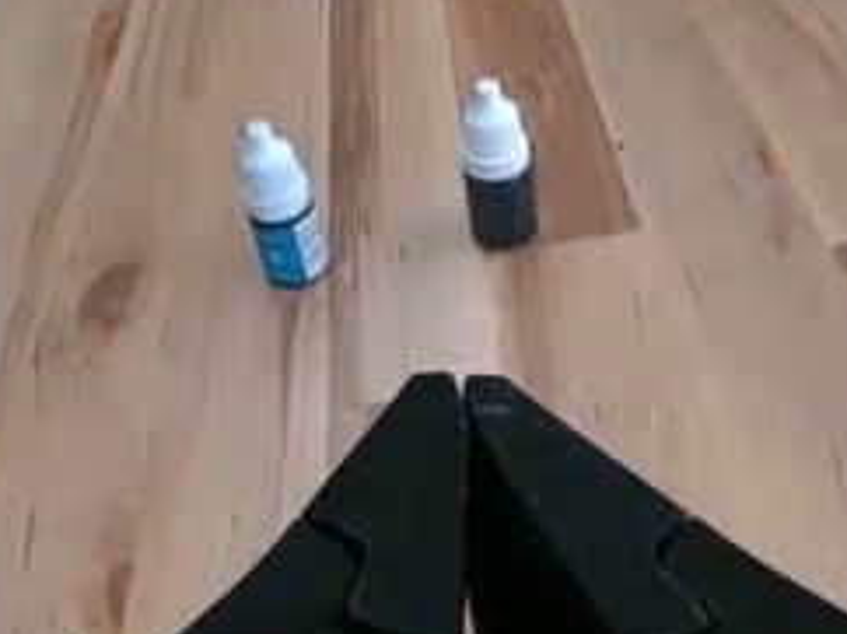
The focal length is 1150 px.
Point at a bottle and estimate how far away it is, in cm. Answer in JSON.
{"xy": [278, 187], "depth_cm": 30.7}
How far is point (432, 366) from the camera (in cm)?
28.9
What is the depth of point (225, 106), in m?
0.41
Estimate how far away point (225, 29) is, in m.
0.47
